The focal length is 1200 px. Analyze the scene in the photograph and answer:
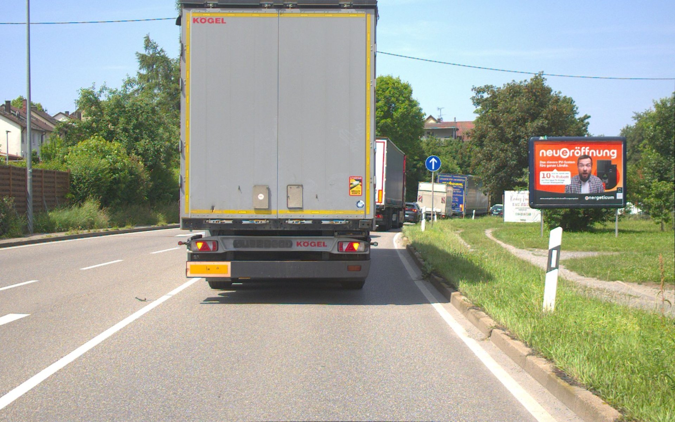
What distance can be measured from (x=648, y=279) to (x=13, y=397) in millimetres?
19681

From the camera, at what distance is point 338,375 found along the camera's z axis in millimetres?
10050

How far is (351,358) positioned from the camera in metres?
10.8

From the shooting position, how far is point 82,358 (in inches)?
421

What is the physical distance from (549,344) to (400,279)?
10126 mm

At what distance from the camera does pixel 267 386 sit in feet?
30.6

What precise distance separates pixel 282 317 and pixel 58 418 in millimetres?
6605

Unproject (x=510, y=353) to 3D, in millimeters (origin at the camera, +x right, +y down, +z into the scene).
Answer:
(1642, 1362, 11253)

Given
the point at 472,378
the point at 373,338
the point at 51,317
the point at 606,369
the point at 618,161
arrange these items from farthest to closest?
1. the point at 618,161
2. the point at 51,317
3. the point at 373,338
4. the point at 472,378
5. the point at 606,369

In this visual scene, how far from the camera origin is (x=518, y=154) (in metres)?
70.5

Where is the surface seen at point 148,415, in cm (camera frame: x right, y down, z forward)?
(-125, 138, 802)

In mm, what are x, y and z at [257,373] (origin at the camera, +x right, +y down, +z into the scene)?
(-643, 1366, 9950)

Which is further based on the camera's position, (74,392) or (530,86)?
(530,86)

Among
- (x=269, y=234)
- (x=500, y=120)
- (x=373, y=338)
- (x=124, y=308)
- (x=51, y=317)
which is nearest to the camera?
(x=373, y=338)

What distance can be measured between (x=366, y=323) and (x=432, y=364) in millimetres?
3171

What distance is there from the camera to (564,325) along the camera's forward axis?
11614 millimetres

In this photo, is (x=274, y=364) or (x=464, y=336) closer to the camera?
(x=274, y=364)

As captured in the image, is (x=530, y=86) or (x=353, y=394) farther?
(x=530, y=86)

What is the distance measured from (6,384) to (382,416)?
303cm

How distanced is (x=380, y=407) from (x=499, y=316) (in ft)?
16.1

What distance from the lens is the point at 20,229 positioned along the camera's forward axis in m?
34.0

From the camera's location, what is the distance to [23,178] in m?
36.3

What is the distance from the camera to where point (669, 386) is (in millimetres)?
8124
